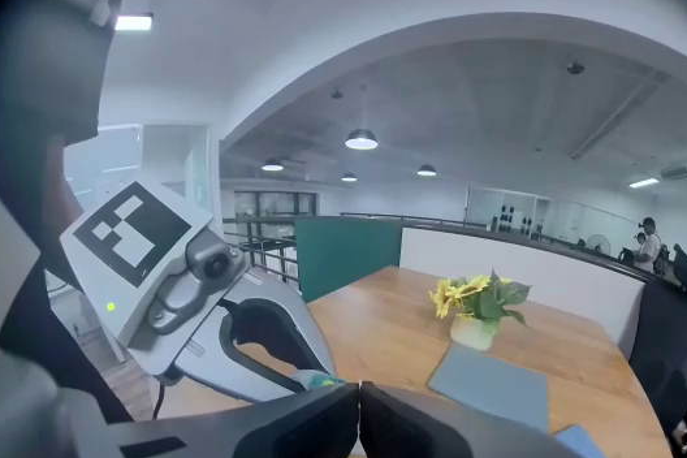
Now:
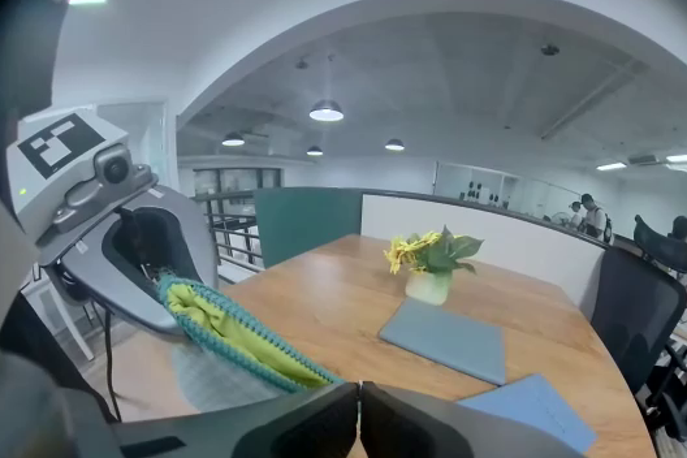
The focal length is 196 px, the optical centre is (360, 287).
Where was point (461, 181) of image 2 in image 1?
[493, 205]
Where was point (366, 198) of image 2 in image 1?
[405, 231]
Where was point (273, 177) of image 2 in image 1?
[309, 201]
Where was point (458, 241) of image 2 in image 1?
[507, 287]
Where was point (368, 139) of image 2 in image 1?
[401, 166]
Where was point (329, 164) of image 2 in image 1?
[363, 189]
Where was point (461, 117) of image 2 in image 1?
[491, 141]
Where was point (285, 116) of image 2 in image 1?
[322, 144]
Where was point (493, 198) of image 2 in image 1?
[527, 222]
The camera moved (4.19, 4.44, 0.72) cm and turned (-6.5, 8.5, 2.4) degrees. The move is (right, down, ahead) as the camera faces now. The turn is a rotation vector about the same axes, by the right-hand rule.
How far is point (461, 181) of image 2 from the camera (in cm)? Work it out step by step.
In image 1: (493, 205)
Lens distortion: too large to triangulate
Depth by eye ≈ 420.9 cm
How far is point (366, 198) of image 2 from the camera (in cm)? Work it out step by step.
In image 1: (405, 231)
Lens distortion: small
Without the rotation = (405, 231) rotated by (6.5, -8.5, -2.4) degrees = (373, 206)
Parallax in y = 206 - 198 = 8 px, too small to triangulate
Depth by eye ≈ 87.7 cm
